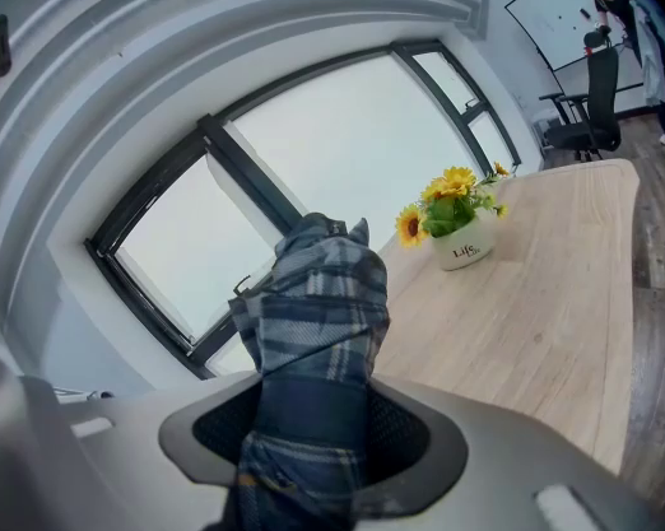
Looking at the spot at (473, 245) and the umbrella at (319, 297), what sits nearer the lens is the umbrella at (319, 297).
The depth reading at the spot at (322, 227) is 10.6 centimetres.
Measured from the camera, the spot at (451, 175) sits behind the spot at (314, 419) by 27.7 centimetres.
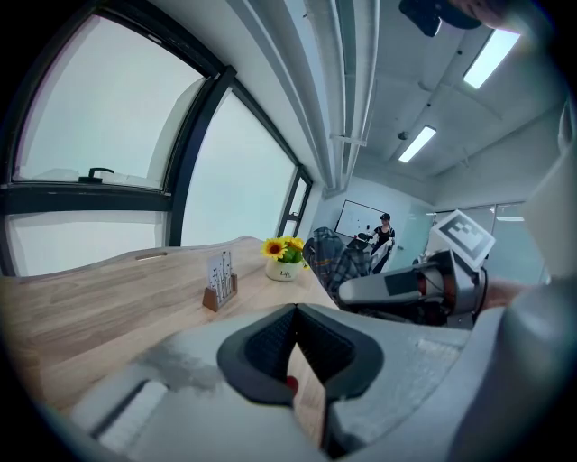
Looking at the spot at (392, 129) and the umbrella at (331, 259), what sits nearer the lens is the umbrella at (331, 259).
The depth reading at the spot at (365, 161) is 312.9 centimetres.
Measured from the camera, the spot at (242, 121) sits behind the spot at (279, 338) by 79.7 centimetres.
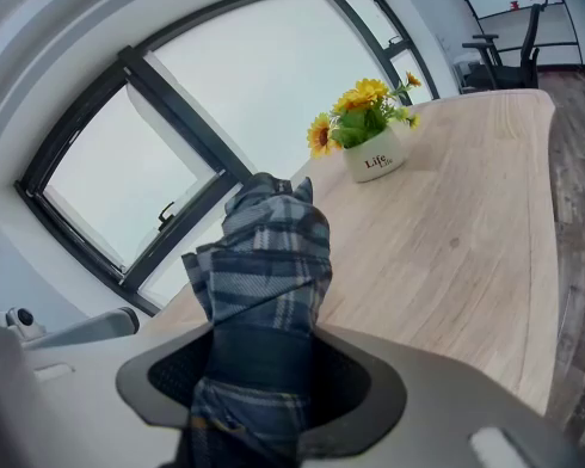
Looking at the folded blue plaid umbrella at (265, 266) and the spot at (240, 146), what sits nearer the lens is the folded blue plaid umbrella at (265, 266).
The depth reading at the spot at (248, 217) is 9.2 centimetres.
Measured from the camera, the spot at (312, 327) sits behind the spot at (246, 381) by 2.2 centimetres.
